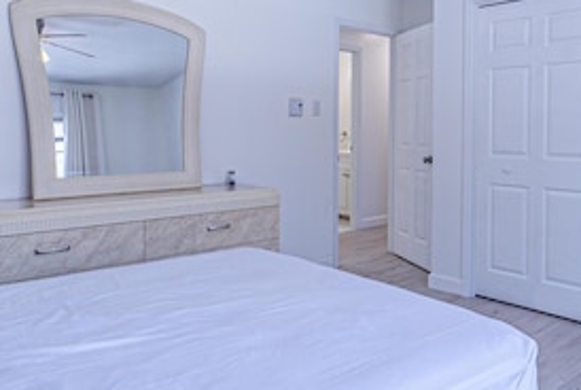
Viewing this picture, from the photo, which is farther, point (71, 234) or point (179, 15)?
point (179, 15)

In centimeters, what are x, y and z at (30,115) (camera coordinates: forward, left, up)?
(290, 133, 43)

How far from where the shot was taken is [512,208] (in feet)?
11.1

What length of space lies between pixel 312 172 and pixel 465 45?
1465 mm

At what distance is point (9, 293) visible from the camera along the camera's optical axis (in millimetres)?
1882

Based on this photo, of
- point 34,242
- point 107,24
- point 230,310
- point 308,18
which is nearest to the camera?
point 230,310

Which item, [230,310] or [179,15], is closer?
[230,310]

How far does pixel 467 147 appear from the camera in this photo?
11.6 ft

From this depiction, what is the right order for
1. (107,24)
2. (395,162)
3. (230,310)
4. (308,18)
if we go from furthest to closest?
(395,162)
(308,18)
(107,24)
(230,310)

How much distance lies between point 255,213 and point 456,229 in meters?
1.44

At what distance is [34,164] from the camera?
2919 millimetres

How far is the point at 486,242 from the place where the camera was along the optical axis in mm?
3559

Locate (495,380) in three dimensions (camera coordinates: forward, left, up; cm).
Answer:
(130, -51, -45)

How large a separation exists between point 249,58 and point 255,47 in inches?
3.7

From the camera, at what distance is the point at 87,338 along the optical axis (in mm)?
1495

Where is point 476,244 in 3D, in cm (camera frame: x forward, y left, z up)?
(361, -130, -33)

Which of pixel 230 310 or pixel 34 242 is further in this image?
pixel 34 242

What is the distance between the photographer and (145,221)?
2.91 meters

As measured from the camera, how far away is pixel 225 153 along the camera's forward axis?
3.67 metres

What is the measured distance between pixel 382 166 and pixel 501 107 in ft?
9.26

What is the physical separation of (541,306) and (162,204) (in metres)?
2.39

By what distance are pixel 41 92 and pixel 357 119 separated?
3409 millimetres

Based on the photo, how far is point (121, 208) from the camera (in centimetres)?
283
